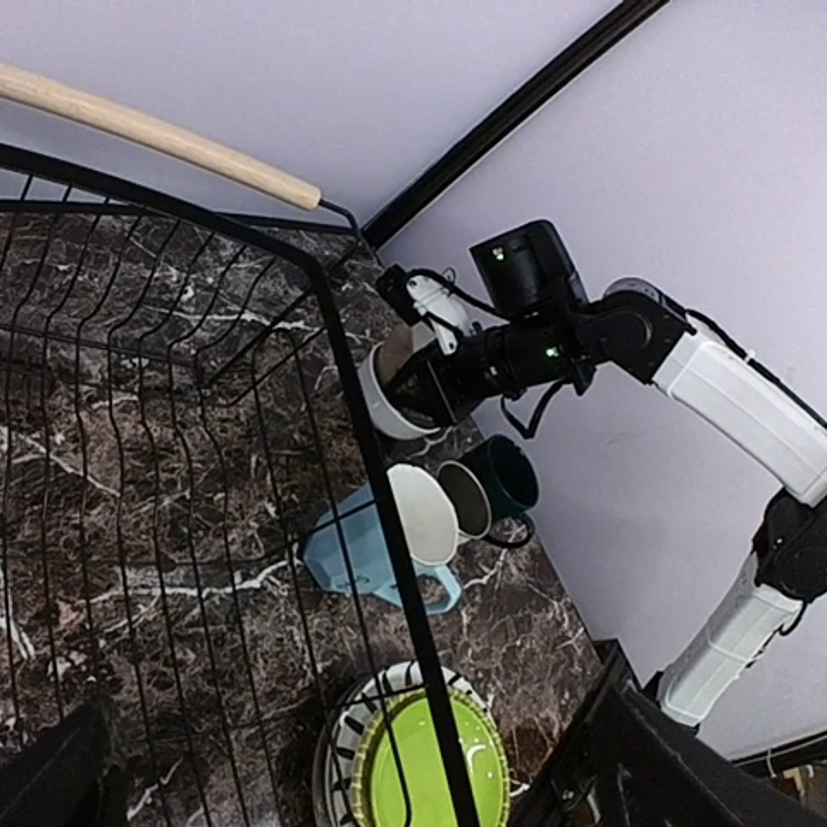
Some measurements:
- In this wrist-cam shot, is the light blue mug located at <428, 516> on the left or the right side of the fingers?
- I'm going with right.
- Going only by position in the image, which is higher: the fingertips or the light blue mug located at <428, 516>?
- In the image, the light blue mug located at <428, 516> appears higher than the fingertips.
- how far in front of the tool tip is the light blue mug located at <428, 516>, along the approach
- About 310 millimetres.
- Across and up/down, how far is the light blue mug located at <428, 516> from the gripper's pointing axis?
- Go 57 millimetres to the right and 161 millimetres down.
